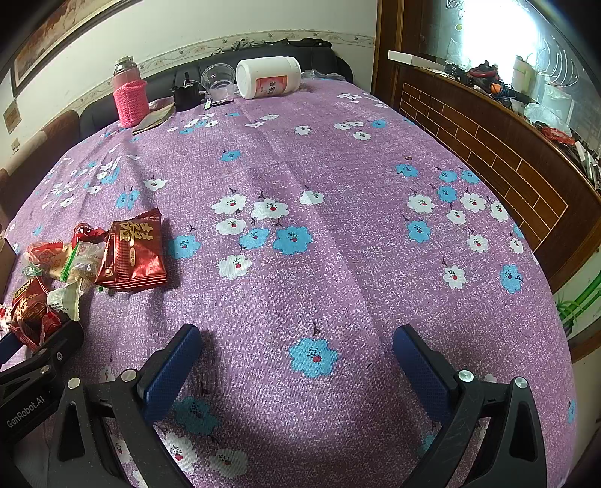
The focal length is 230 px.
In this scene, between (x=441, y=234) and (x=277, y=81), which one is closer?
(x=441, y=234)

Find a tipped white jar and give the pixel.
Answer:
(269, 76)

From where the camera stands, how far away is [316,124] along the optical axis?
260 millimetres

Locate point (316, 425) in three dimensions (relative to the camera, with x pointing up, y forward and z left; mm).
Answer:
(-76, 85, -9)

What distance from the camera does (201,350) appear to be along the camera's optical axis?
0.349 ft

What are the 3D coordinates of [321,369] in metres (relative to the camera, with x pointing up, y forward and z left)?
(-0.053, 0.102, -0.012)

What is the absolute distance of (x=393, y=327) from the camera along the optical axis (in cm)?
11.3

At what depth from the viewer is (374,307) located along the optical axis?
4.76 inches

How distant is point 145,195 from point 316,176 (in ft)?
0.533

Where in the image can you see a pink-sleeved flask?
(129, 94)

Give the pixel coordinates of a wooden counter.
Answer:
(488,149)

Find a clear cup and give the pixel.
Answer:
(220, 80)

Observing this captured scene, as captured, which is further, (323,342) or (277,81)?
(277,81)

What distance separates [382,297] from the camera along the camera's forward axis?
0.124 metres

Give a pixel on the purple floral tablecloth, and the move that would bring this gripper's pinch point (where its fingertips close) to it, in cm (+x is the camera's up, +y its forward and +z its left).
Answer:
(338,169), offset (11.8, 6.7, -3.6)

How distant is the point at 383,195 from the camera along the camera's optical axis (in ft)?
0.578

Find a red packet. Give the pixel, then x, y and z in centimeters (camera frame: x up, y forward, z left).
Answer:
(131,251), at (0.5, 11.8, 10.4)

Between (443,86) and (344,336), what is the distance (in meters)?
1.040

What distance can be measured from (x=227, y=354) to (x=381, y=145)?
0.248m

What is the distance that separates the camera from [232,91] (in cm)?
37.3

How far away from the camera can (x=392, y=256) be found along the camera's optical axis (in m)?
0.141

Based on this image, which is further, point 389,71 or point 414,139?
point 389,71

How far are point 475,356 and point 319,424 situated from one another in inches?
3.83
